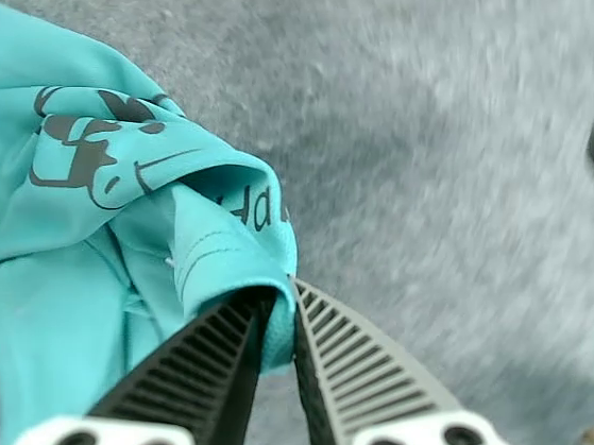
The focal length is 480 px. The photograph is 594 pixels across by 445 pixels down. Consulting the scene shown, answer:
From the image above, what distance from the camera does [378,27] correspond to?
0.26 metres

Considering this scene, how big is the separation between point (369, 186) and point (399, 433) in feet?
0.66

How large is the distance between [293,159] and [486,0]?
13.7 centimetres

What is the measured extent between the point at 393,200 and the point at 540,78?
0.352 ft

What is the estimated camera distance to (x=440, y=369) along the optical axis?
0.931ft

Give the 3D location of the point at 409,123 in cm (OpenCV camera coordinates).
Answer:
(6.2, -5.5, 26.7)

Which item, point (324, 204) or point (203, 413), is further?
point (324, 204)

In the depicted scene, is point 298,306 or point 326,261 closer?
point 298,306

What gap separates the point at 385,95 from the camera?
26.4 centimetres

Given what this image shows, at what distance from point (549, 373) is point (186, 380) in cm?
26.6

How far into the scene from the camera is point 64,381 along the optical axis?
23.4cm

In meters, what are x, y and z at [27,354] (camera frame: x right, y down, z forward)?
(-0.130, 0.064, 0.236)

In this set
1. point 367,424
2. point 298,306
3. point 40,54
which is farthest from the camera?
point 40,54

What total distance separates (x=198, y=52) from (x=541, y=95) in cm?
19.1

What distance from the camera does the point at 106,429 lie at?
73 mm

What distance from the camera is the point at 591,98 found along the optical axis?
27.6cm

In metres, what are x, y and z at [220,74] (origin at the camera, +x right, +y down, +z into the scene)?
(-0.041, -0.078, 0.255)

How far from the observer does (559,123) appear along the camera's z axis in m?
0.28

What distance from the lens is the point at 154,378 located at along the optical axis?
0.09 metres

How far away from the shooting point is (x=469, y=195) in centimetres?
27.4

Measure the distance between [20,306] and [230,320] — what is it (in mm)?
176

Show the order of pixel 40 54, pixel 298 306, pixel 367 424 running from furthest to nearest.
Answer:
pixel 40 54, pixel 298 306, pixel 367 424

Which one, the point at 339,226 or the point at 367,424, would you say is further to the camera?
the point at 339,226
